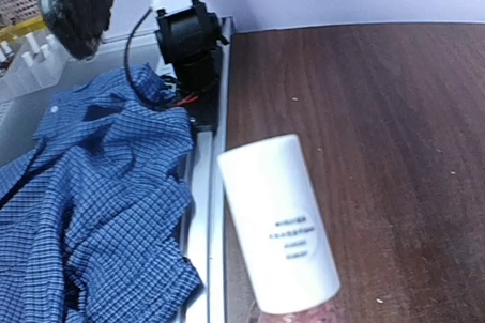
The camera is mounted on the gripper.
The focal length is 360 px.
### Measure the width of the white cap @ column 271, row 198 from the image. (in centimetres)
A gripper closing on the white cap @ column 271, row 198 needs an opening of about 1.5 centimetres.

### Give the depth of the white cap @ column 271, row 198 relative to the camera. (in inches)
The range from the camera to the white cap @ column 271, row 198 is 2.3 inches.

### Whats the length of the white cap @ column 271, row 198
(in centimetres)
Judging from the image, the white cap @ column 271, row 198 is about 3.0 centimetres long.

